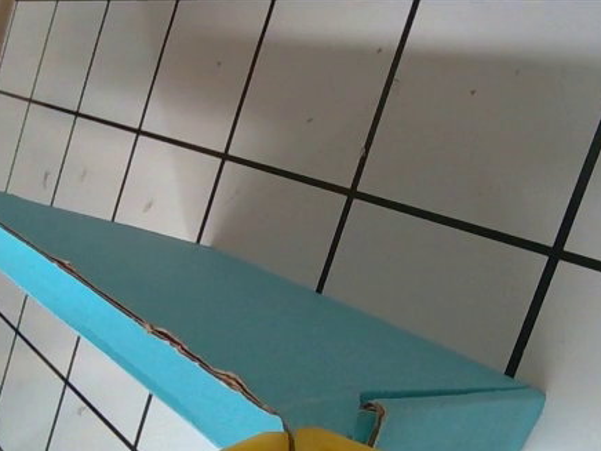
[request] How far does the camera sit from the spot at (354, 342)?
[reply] It's roughly 7.4 in from the lens.
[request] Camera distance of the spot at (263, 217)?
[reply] 12.2 in, roughly.
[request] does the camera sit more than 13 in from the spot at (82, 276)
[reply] no
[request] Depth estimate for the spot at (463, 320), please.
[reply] 9.0 in.
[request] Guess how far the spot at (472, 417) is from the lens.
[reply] 6.4 in or so.
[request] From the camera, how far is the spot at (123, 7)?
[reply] Maybe 17.5 in.
